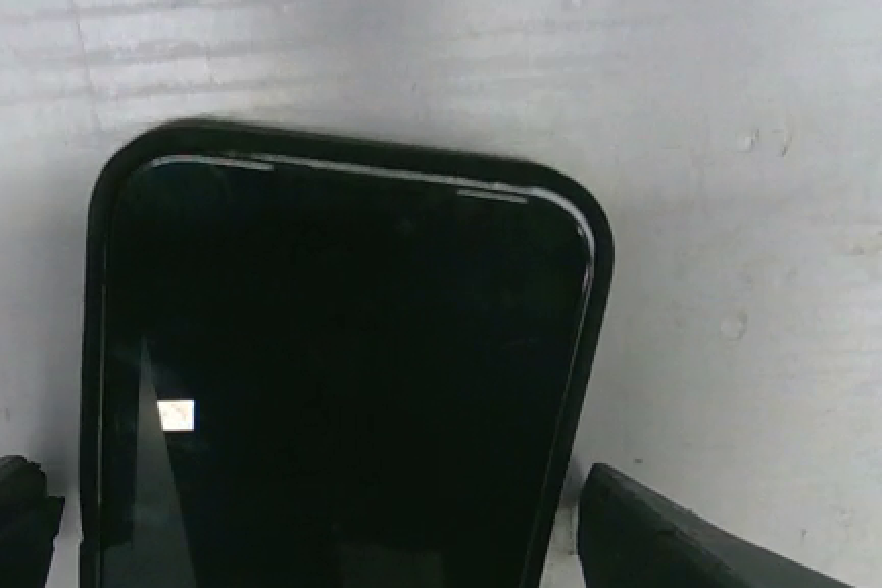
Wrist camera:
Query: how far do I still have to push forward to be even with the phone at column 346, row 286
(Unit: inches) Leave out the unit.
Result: 0.4
